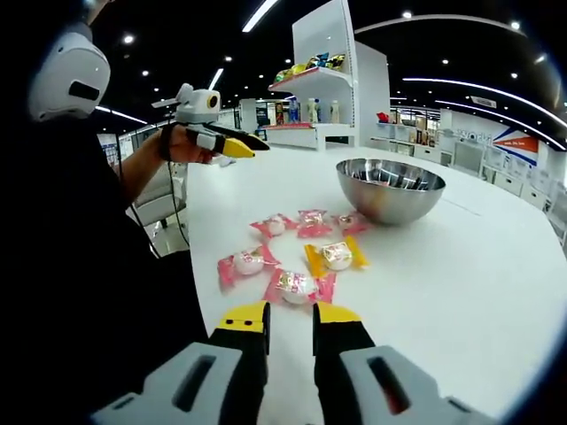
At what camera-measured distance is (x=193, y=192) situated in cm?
53.0

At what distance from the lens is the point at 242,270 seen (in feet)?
0.683

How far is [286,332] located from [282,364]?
0.033 m

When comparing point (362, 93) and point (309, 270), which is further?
point (362, 93)

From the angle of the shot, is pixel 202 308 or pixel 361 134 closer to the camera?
pixel 202 308

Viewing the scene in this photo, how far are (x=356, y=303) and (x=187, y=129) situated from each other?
1.143ft

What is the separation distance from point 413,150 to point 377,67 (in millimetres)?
1851

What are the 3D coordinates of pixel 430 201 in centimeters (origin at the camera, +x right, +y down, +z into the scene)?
(19.6, -1.7, 21.2)

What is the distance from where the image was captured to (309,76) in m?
0.977

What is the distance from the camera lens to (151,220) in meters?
1.293

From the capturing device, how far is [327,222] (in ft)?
1.015

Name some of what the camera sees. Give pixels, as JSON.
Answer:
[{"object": "steel bowl", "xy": [391, 187]}, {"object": "white table", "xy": [461, 284]}]

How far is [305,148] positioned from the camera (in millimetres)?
1207

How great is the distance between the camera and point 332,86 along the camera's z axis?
1092 mm

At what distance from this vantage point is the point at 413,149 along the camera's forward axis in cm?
203.1

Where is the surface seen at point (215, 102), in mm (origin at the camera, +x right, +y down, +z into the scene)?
(-139, -204, 280)

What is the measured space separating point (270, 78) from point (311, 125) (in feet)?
16.964

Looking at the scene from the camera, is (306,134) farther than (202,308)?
Yes
